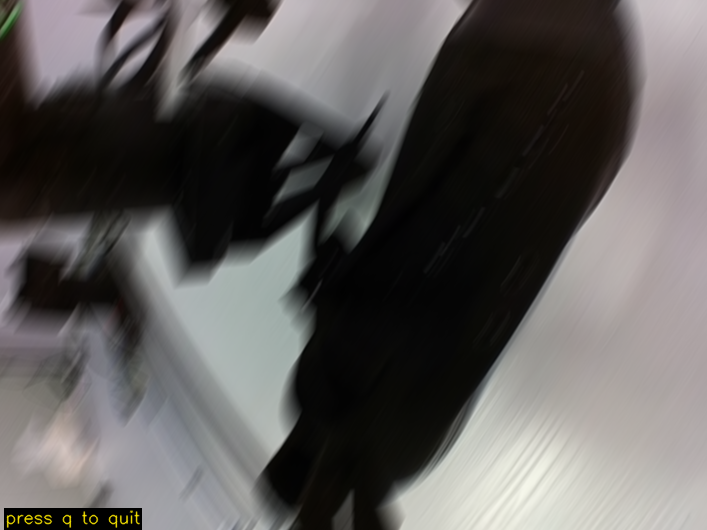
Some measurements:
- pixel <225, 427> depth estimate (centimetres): 27.2
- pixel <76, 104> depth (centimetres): 10.5
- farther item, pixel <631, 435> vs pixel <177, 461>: pixel <177, 461>
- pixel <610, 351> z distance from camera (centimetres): 11.9
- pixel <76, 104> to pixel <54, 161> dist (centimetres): 2.2
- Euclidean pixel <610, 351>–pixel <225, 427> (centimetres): 26.6
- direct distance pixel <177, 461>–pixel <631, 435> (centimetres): 35.0
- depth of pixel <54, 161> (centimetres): 10.2
